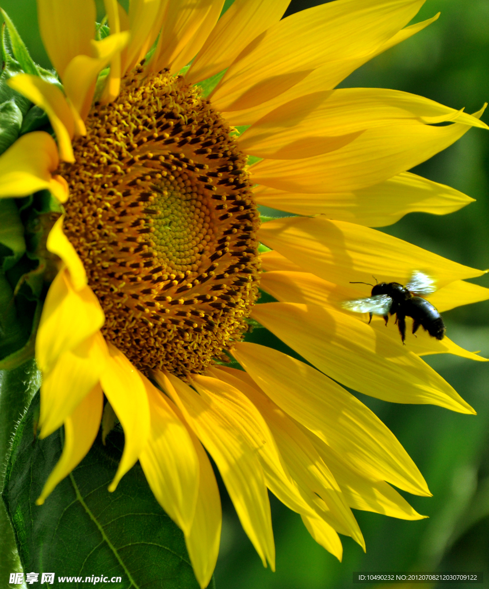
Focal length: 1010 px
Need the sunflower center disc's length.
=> 3 inches
